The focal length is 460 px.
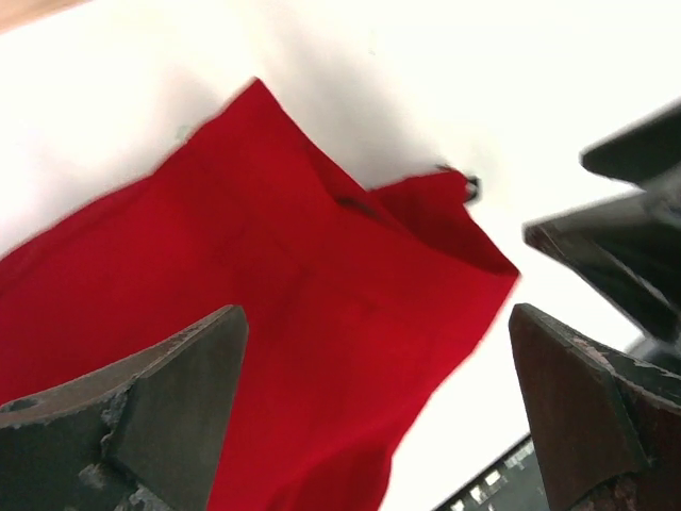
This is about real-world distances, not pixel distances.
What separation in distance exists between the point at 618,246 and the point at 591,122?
0.223 metres

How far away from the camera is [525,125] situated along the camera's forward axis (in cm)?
33.1

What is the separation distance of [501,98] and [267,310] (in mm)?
224

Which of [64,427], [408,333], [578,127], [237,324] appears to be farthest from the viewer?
[578,127]

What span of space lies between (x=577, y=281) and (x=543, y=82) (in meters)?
0.156

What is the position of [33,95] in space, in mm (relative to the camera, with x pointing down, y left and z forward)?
(-87, 166, 265)

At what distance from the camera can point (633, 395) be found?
0.239 ft

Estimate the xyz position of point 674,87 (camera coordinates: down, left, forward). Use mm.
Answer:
(-142, -282, 361)

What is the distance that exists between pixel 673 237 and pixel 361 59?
0.223 metres

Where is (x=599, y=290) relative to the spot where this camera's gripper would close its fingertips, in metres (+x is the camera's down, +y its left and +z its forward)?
(-0.005, -0.096, 0.034)

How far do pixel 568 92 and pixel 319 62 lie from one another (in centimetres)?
19.3

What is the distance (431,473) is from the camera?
0.325 meters

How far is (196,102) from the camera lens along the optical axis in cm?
28.3

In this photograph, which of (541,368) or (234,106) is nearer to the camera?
(541,368)

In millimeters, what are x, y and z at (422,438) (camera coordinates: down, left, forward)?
(130, -59, 321)

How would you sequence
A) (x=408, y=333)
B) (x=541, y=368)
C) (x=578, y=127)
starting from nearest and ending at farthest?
1. (x=541, y=368)
2. (x=408, y=333)
3. (x=578, y=127)

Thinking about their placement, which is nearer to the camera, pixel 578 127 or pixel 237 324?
pixel 237 324

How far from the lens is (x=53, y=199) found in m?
0.268

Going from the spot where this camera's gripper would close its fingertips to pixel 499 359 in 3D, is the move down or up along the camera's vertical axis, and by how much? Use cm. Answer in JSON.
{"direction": "down", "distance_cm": 5.9}

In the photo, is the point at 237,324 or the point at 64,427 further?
the point at 237,324

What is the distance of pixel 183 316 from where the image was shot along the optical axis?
0.268 m

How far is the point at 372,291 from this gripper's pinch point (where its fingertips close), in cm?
10.8

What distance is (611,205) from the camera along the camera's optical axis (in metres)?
0.159

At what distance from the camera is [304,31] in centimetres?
29.5

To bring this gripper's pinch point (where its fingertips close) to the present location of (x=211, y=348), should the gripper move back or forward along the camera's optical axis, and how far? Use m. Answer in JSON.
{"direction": "back", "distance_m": 0.028}

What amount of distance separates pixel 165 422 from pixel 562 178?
1.093 feet

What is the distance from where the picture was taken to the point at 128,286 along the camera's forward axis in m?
0.268
